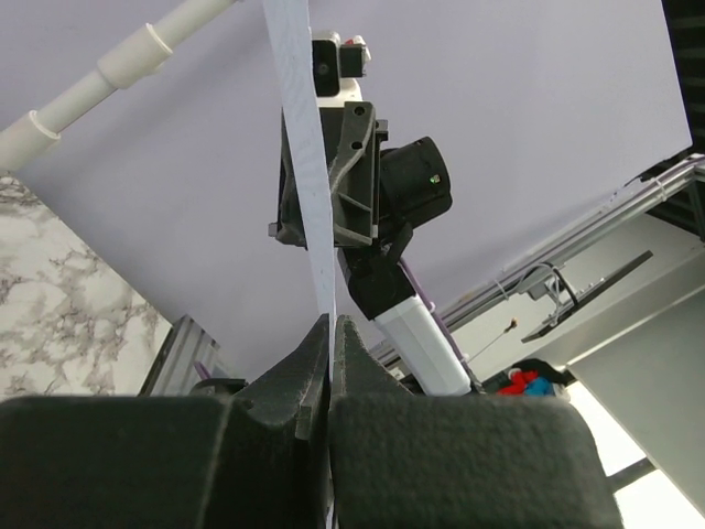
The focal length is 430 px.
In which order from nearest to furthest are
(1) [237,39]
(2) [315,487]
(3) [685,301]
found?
(2) [315,487] < (1) [237,39] < (3) [685,301]

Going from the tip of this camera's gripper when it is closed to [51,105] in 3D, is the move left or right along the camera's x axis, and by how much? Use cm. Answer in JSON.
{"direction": "left", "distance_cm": 30.3}

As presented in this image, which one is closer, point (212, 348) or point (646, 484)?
point (212, 348)

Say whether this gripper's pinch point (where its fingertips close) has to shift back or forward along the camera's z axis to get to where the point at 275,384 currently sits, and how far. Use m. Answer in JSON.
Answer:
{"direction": "back", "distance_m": 0.063}

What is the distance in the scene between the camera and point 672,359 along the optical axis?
8.269ft

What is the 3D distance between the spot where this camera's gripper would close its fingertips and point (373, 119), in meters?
0.205

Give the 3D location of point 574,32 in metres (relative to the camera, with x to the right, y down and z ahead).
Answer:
(0.340, -0.369, 0.665)

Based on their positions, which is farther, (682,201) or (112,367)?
(682,201)

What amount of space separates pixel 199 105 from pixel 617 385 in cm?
283.3

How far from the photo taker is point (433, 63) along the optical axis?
26.01 inches

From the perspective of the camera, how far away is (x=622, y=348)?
274.4 cm

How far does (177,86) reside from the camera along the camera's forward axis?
63.6 centimetres

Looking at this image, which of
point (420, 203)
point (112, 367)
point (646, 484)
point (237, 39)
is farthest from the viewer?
point (646, 484)

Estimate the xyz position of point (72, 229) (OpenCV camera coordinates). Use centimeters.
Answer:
(-46.5, -6.5, 69.9)

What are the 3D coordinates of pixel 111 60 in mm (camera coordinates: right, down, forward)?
(-238, -204, 416)

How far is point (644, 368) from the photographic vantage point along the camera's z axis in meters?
2.572

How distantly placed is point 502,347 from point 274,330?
2.132m

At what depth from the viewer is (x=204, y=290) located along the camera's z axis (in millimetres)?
779

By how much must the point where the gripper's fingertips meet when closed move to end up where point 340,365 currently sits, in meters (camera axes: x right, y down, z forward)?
(0.003, 0.002, -0.053)

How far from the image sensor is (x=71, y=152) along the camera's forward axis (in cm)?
65.4

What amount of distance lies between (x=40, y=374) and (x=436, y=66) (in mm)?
669

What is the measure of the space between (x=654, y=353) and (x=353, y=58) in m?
3.004

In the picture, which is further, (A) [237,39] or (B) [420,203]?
(A) [237,39]

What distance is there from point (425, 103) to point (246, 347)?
1.807ft

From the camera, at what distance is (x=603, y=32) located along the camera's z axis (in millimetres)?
670

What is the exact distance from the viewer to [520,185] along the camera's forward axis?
0.762 metres

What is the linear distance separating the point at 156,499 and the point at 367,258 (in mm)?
374
